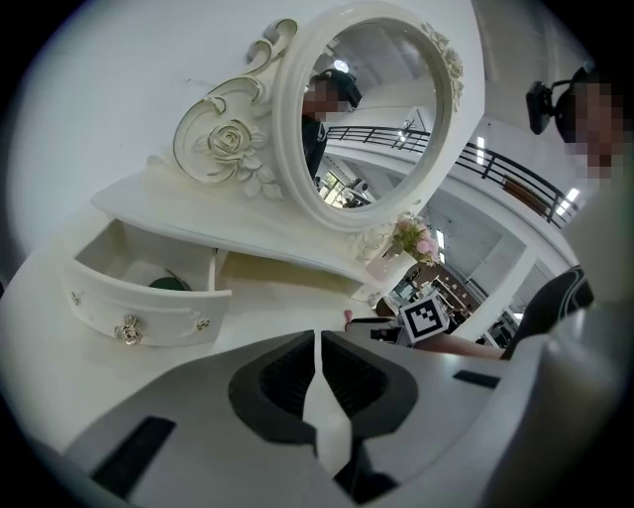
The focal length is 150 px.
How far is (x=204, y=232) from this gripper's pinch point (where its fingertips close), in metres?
0.161

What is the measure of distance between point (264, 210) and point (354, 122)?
6.483 meters

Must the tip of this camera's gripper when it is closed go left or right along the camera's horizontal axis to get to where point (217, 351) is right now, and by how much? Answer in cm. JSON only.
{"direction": "left", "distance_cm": 12.2}

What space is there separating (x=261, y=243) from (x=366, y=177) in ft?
15.231

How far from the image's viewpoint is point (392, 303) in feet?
1.656

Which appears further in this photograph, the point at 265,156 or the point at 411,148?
the point at 411,148

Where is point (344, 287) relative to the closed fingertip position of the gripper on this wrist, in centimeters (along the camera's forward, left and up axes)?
(38.6, -8.7, -5.5)

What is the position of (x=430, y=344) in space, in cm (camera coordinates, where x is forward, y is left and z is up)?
(19.3, -19.3, -15.1)

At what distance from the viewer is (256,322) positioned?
0.204 metres

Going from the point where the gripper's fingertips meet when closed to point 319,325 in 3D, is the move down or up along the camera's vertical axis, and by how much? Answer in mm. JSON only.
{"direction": "down", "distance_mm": 89}

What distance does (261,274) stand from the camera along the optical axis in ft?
0.975

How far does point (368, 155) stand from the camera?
138.42 inches

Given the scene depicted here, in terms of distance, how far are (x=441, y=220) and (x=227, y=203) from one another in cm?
456.4

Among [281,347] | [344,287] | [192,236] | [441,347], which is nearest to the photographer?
[281,347]

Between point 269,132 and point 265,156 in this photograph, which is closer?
point 269,132

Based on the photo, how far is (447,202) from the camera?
231.4cm

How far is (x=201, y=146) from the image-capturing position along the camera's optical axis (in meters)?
0.162

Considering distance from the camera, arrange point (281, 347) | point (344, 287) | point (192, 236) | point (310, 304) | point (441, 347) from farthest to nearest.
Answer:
point (344, 287), point (310, 304), point (441, 347), point (192, 236), point (281, 347)

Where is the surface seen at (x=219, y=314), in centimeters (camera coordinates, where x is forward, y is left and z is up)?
(12.9, 9.7, -5.9)

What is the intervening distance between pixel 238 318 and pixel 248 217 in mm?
184

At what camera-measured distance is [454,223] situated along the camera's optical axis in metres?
2.759

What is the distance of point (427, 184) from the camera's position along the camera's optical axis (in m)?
0.432

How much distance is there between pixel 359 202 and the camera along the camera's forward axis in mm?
3632

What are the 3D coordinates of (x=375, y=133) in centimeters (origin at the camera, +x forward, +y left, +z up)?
(375.8, -188.8, 384.9)

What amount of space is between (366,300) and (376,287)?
0.065 m

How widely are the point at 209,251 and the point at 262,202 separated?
0.479ft

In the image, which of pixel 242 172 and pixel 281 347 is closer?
pixel 281 347
